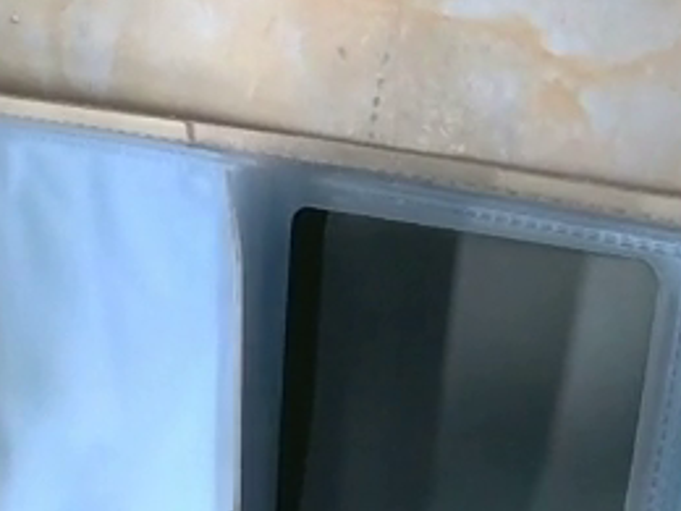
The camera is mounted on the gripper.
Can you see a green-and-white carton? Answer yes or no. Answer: No
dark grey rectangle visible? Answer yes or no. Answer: Yes
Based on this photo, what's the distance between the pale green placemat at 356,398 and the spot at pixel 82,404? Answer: No pale green placemat in view, so I can't say.
